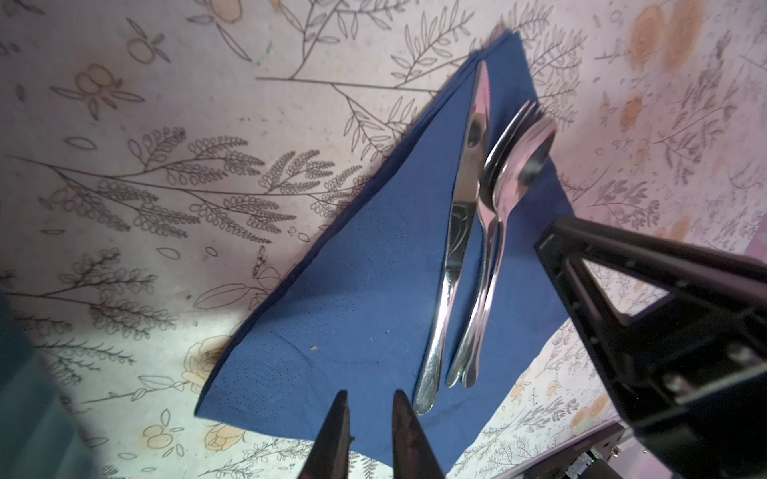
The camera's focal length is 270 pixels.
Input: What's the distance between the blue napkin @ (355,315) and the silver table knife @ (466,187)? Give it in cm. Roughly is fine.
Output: 8 cm
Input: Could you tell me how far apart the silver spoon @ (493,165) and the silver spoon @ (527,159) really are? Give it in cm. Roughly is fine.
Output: The distance is about 2 cm.
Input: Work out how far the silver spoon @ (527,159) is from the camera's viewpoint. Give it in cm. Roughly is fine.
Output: It's about 13 cm away.
